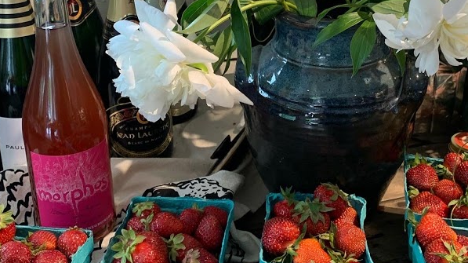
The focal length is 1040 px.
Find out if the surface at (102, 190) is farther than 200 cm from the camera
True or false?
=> False.
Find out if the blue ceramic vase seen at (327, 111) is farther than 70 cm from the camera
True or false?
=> True.
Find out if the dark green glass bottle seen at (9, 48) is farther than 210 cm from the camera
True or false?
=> False.
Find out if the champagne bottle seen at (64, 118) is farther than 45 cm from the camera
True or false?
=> True.
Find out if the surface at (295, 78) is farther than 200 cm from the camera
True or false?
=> False.
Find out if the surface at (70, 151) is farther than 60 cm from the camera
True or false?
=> True.
